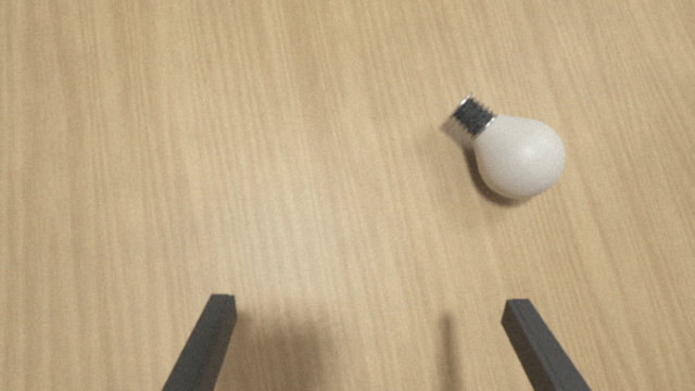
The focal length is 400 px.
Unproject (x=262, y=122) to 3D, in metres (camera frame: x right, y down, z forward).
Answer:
(-0.042, -0.036, 0.197)

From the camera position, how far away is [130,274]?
17.3cm

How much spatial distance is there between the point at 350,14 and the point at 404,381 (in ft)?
0.619

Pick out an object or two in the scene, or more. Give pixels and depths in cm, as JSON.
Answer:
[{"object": "bulb", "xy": [512, 150], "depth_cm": 17.5}]

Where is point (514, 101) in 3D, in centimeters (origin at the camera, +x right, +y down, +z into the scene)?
(9.3, -5.2, 22.1)

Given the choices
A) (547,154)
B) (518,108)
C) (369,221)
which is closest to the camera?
(547,154)

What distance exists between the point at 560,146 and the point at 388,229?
87 mm

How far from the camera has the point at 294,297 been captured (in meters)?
0.181

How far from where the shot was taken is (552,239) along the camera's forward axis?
206mm

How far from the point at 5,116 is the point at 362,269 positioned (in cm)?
17.6

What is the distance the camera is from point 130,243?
17.5 centimetres

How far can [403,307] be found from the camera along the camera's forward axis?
0.614ft

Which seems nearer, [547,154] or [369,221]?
[547,154]

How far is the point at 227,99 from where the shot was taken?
19.6cm

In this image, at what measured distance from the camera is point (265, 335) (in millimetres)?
175

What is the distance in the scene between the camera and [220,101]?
196 millimetres

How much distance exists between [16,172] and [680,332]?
0.329 meters

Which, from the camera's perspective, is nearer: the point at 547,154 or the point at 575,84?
the point at 547,154
